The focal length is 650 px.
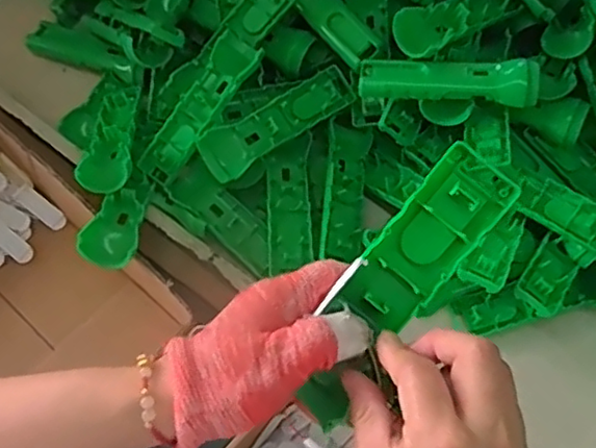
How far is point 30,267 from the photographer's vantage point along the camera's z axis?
0.65m

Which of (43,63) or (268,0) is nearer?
(268,0)

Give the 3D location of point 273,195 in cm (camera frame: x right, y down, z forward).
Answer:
(-2.4, -2.8, 63.6)

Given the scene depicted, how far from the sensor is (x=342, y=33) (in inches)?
25.44

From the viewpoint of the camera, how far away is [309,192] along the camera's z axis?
63.9cm

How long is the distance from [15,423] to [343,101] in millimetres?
420

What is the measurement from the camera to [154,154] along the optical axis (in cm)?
61.5

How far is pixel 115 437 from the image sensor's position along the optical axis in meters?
0.30

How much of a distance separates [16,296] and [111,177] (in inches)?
6.34

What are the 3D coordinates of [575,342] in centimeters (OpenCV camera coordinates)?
(25.4, 10.8, 58.7)

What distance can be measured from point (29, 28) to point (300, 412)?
529 mm

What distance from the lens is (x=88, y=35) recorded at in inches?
29.50

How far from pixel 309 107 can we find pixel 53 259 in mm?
295

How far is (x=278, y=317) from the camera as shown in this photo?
32.1 cm

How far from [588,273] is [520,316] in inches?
2.97

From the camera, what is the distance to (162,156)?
614 mm

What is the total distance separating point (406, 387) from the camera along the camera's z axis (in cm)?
28.0

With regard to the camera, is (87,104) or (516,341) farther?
(87,104)

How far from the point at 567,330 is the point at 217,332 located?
0.40 metres

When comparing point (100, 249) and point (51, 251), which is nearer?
point (100, 249)

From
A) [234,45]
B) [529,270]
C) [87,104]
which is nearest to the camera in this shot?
[529,270]

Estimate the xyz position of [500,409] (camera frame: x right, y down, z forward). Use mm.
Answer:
(84, 77, 267)

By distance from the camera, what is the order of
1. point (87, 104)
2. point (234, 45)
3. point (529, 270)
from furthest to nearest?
point (87, 104) > point (234, 45) > point (529, 270)
